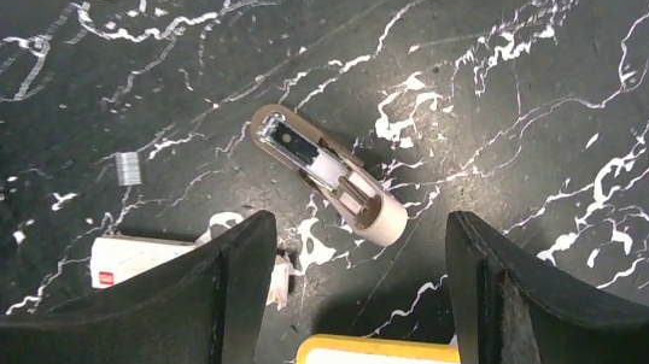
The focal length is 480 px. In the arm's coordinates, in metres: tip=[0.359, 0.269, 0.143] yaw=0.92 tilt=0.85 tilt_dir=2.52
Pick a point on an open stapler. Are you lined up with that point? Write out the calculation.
Open stapler: at (329, 172)
Where the gripper would land if it went straight down: (368, 199)
Error right in the image ≈ -0.022 m
Error up in the image ≈ 0.009 m
Image right, in the arm's axes = (cos(yaw), sin(yaw)) = (cos(0.92), sin(0.92)) = (0.606, 0.796)
Image up, in the arm's axes = (-sin(yaw), cos(yaw)) = (-0.796, 0.606)
Move = error right × image right + error up × image up = -0.022 × (0.606, 0.796) + 0.009 × (-0.796, 0.606) = (-0.020, -0.012) m
New position = tip + move = (0.359, 0.269) + (-0.020, -0.012) = (0.339, 0.257) m
Distance to move = √((-0.020)² + (-0.012)²) = 0.023 m
Lined up (within 0.02 m)? 0.023 ≥ 0.02, so no
